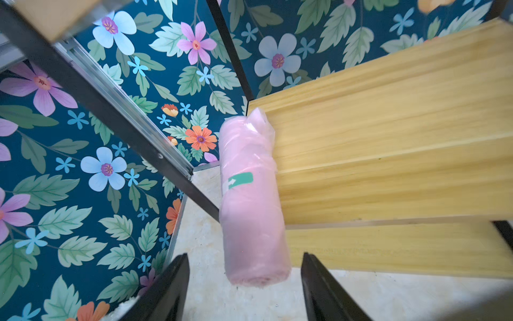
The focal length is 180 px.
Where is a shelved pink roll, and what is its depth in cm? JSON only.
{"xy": [257, 256], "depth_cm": 10.7}
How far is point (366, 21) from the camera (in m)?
0.29
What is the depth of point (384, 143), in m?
0.17
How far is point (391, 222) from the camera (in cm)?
13.2
